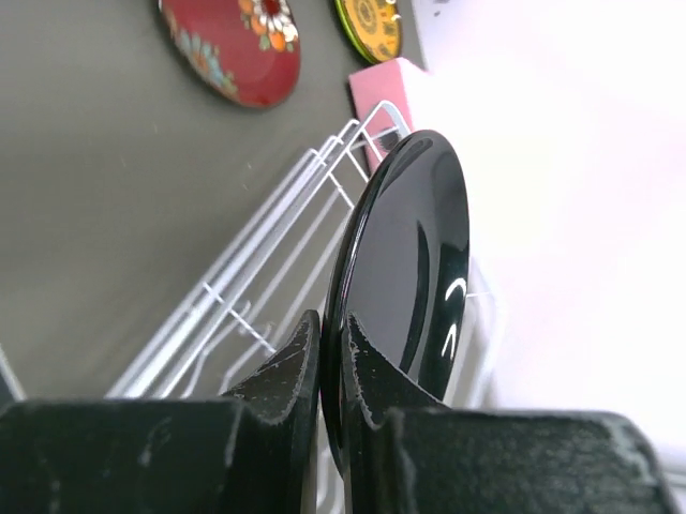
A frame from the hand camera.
* **the black plate at pixel column 413, row 269 depth value:** 20.9cm.
* **deeper object, the surface at column 541, row 275 vs the dish rack at pixel column 269, row 269:** The surface at column 541, row 275.
* **range to the surface at column 224, row 94:** 35.0cm.
* **the surface at column 609, row 75 observed depth:** 60.4cm.
